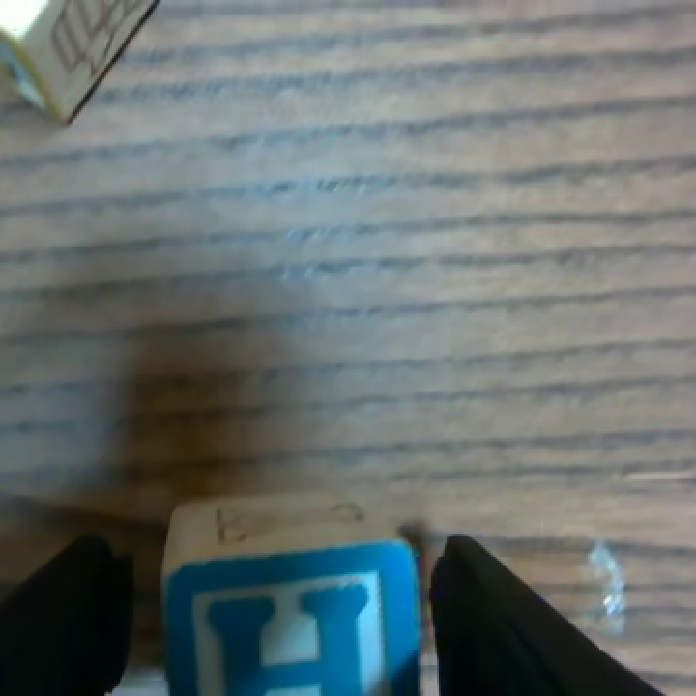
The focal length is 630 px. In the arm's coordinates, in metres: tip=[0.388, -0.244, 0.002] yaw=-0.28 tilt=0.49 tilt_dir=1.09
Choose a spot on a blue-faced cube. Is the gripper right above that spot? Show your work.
Blue-faced cube: pixel (290, 571)
Going straight down, the gripper lands at: (254, 572)
Offset right in the picture ≈ 0.002 m
Offset up in the picture ≈ 0.007 m
Picture right, in the arm's axes = (cos(yaw), sin(yaw)) = (cos(-0.28), sin(-0.28)) = (0.961, -0.276)
Picture up, in the arm's axes = (-sin(yaw), cos(yaw)) = (0.276, 0.961)
Move = offset right · picture right + offset up · picture up = 0.002 · (0.961, -0.276) + 0.007 · (0.276, 0.961) = (0.004, 0.006) m
Goal = tip + move = (0.388, -0.244) + (0.004, 0.006) = (0.392, -0.238) m
Length of the move = √(0.004² + 0.006²) = 0.007 m
Lined up (within 0.02 m)? 0.007 < 0.02, so yes
